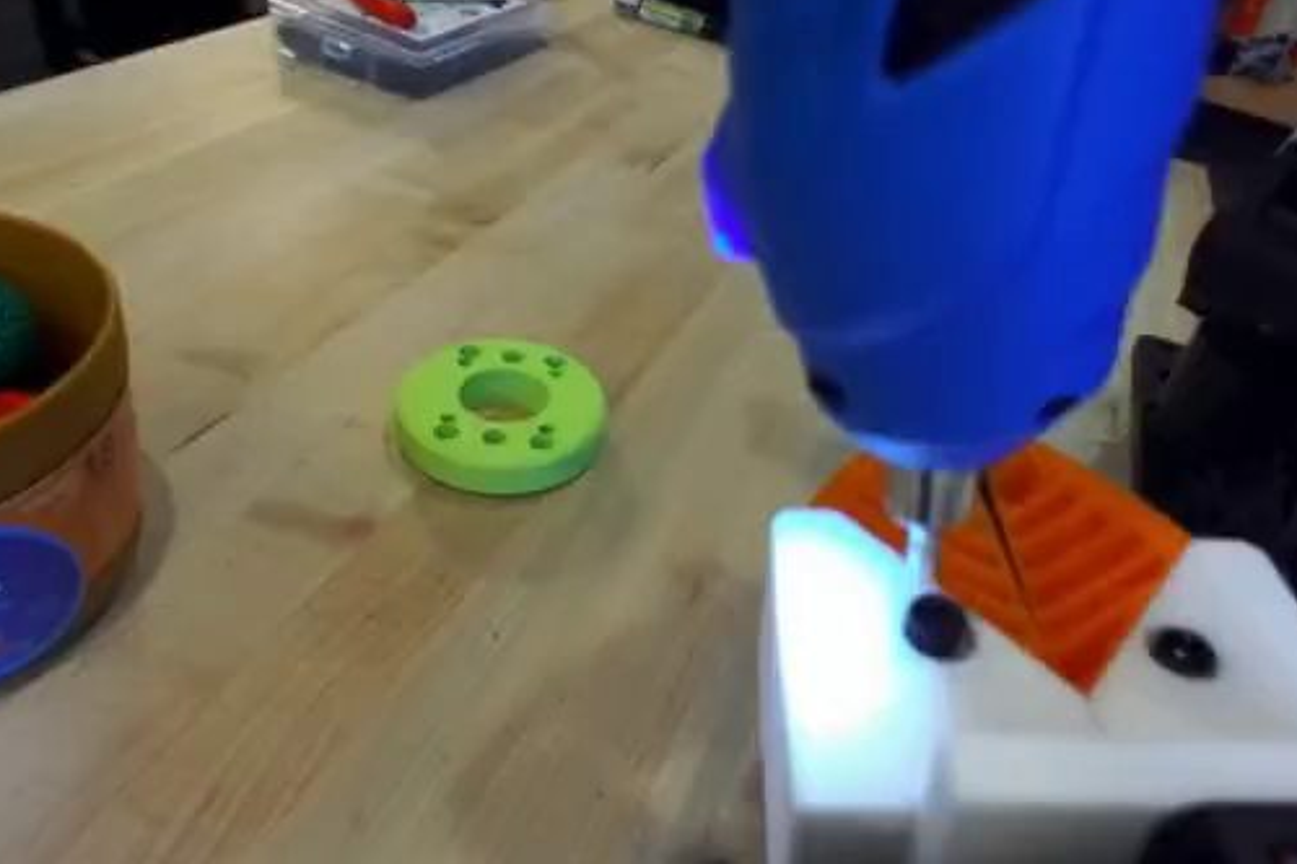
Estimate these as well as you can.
(1) teleop here, will the lime-green disc fit between the pads at 5 centimeters open? Write 1 for yes and 0 for no.
Solution: 0
(2) What distance is the lime-green disc from the camera at? No need to be exact.
Solution: The lime-green disc sits about 42 centimeters away.
